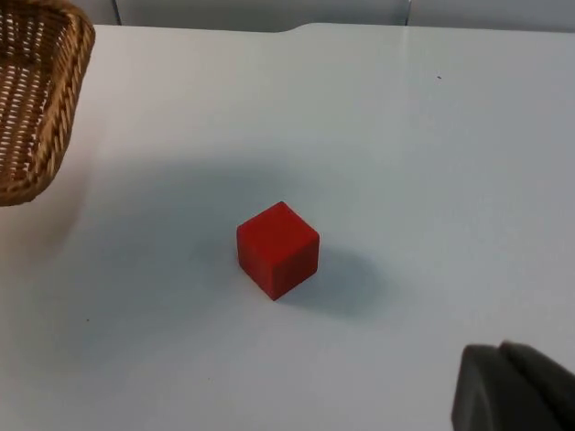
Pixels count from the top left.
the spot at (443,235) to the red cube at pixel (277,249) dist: 171 millimeters
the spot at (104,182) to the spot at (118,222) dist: 60 millimeters
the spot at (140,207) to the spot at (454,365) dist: 318 millimeters
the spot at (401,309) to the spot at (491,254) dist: 106 millimeters
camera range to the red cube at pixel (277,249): 441 millimeters
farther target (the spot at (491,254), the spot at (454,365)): the spot at (491,254)
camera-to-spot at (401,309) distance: 462 millimeters
